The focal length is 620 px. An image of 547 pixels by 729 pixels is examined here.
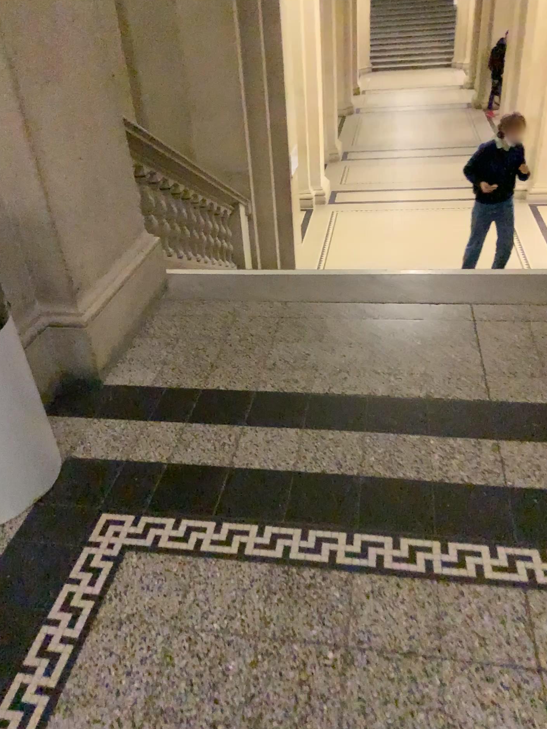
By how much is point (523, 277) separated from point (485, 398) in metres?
0.98

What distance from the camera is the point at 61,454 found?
2009 mm

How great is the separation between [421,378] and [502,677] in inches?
43.1

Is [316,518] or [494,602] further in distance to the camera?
[316,518]

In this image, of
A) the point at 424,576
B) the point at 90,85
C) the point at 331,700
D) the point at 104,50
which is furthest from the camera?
the point at 104,50

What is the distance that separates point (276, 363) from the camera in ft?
7.73

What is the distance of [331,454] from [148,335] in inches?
42.9

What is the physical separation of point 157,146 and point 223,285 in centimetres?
132

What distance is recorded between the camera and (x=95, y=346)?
2.36 metres

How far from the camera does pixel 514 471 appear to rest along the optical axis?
5.86 ft

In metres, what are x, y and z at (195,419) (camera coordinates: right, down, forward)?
(-0.27, 0.19, 2.09)

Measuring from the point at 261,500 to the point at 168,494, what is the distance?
0.28m

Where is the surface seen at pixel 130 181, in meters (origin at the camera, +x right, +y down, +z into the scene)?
(-0.61, -0.79, 2.65)

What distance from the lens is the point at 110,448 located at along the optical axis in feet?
6.60

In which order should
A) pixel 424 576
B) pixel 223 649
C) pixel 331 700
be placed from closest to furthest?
1. pixel 331 700
2. pixel 223 649
3. pixel 424 576

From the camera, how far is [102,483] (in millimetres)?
1878

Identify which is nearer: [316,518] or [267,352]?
[316,518]

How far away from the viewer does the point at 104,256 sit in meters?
2.42

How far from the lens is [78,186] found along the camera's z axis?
7.18 ft

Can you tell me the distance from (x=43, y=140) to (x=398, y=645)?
1.79 meters

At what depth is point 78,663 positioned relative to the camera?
1387 mm

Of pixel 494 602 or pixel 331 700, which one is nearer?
pixel 331 700

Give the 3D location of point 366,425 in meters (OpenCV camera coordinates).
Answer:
(0.30, 0.20, 2.01)
